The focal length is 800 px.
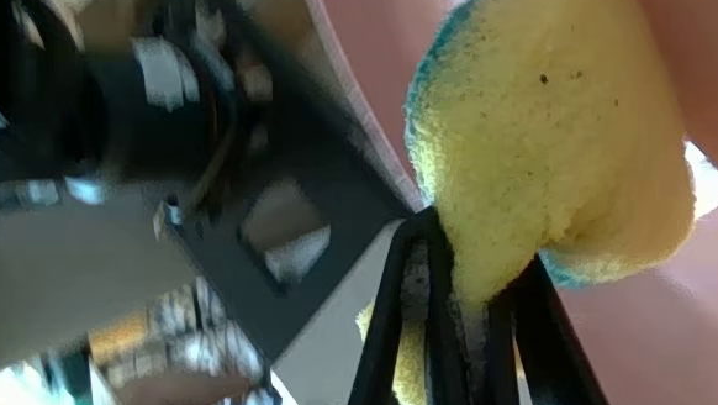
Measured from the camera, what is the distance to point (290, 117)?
468 mm

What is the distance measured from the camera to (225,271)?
0.507 metres

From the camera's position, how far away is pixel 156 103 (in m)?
0.442

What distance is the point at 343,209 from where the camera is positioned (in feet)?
1.465

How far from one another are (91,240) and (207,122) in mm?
1256

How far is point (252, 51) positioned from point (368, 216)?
12.4 cm

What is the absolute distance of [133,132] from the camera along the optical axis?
1.417 feet

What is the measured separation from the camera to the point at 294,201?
47.4cm

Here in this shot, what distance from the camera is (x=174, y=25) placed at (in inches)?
19.34

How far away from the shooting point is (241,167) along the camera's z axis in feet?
1.607

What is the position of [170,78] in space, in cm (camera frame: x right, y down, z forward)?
(-10.4, -6.8, 45.4)

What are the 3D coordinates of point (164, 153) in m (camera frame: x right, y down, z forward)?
(-0.108, -0.027, 0.450)

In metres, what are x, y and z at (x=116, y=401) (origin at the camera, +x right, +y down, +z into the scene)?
(-0.602, 0.495, 1.960)

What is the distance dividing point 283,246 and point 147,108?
4.41 inches

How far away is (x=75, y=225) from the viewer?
1.582m
